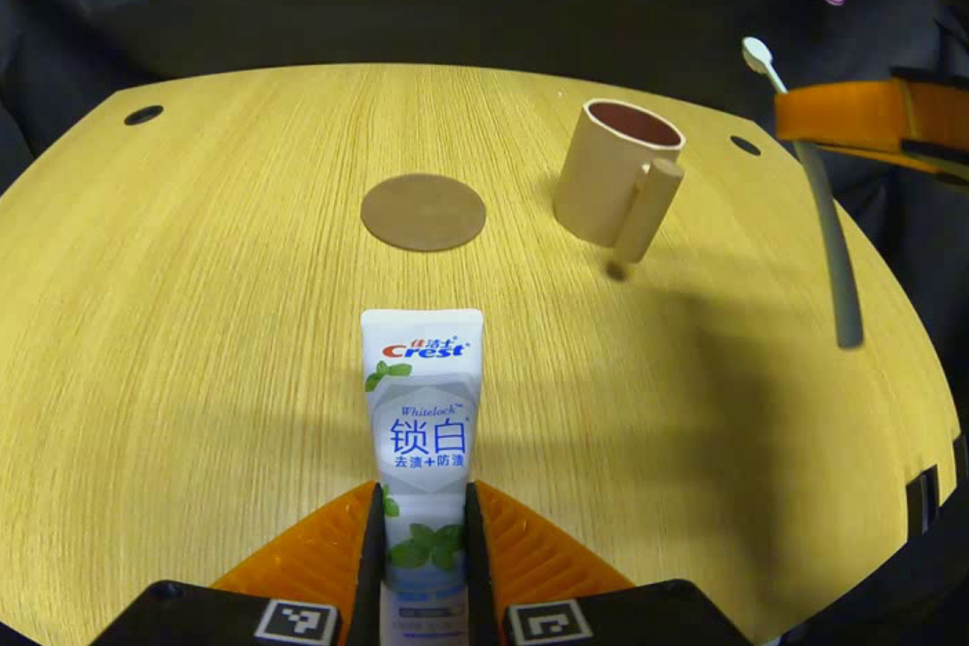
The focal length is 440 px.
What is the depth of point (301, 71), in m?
0.494
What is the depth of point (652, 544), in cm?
17.8
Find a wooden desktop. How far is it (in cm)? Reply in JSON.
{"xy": [133, 331], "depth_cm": 23.0}
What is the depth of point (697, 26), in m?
0.419
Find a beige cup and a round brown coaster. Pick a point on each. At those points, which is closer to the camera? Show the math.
Beige cup: pixel (609, 173), depth: about 26.4 cm
Round brown coaster: pixel (423, 211), depth: about 31.4 cm
Depths: 26.4 < 31.4
Answer: beige cup
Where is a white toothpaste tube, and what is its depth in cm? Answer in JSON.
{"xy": [423, 414], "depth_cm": 12.5}
